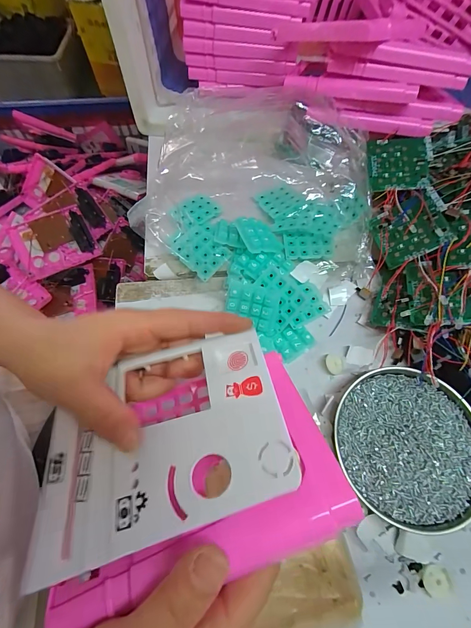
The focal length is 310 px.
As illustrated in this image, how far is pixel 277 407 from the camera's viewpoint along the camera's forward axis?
0.18 m

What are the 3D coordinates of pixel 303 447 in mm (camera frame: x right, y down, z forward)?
(40, 78, 181)

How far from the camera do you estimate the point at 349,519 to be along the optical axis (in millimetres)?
160

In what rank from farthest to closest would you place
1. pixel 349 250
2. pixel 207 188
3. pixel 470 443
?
1. pixel 207 188
2. pixel 349 250
3. pixel 470 443

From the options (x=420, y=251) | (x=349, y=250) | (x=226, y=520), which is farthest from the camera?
(x=349, y=250)

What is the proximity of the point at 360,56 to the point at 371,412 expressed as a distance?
0.40 m

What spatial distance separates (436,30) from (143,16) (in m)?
0.41

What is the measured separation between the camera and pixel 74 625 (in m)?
0.15

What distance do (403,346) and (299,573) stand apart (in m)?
0.23

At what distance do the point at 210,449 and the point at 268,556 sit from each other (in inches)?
2.22

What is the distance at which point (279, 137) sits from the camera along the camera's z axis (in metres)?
0.45

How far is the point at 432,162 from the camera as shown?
14.90 inches

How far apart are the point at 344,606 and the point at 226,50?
0.63 m

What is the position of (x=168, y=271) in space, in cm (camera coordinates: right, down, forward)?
(-8.0, -5.1, 37.1)

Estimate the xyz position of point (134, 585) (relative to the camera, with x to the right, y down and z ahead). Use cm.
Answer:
(-4.9, 13.1, 15.0)

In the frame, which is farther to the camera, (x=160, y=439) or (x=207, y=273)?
(x=207, y=273)

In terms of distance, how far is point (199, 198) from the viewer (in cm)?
41.1

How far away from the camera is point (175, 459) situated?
172mm

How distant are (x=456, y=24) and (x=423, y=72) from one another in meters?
0.18

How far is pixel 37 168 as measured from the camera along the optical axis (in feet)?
2.50

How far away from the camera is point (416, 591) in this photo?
0.848ft

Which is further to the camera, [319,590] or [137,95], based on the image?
[137,95]

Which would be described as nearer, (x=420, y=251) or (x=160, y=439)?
(x=160, y=439)
